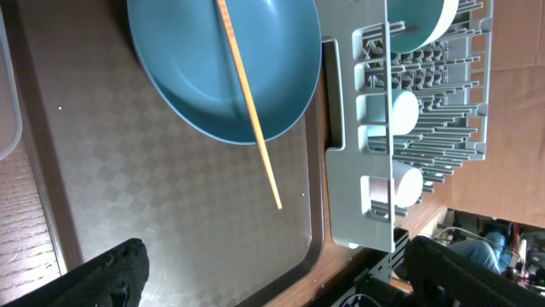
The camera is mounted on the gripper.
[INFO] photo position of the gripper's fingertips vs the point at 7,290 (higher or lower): higher
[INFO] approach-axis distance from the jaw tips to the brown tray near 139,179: 5 inches
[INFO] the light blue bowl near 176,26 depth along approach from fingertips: 8 inches
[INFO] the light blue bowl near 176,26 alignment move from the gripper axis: 3 inches left and 3 inches up
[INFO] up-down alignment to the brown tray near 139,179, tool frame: 2 inches down
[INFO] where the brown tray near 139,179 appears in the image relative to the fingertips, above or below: above
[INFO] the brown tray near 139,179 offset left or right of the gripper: 5 inches left
